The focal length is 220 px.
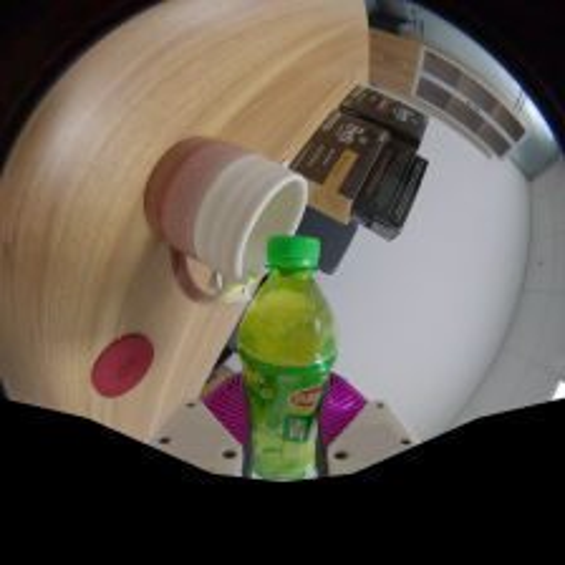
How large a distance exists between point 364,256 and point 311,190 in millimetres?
1297

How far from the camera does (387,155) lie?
0.797 ft

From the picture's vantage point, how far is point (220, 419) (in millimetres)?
82

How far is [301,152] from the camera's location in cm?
26.4

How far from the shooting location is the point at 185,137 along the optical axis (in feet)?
0.37

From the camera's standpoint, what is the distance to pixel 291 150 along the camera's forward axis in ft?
0.80

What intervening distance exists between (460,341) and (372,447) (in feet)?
6.18

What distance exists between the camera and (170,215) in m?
0.11

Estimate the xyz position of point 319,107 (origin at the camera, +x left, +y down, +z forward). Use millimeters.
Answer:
(-48, -237, 226)

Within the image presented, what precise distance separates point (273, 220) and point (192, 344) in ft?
0.76

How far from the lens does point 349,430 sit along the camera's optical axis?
0.07m

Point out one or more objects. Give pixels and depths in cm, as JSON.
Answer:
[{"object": "bottle", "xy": [291, 354], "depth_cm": 9.1}, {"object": "cup", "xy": [235, 208], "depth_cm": 9.5}, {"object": "wooden table", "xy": [152, 127], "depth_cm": 8.4}]

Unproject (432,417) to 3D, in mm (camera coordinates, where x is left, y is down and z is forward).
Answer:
(-1305, 1196, 1286)

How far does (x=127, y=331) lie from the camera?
15.5cm

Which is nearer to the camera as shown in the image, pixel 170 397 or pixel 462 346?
pixel 170 397

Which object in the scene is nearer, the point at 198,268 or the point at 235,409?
the point at 235,409

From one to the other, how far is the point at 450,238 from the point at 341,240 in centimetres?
95.8

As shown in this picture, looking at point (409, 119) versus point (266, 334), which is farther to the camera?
point (409, 119)
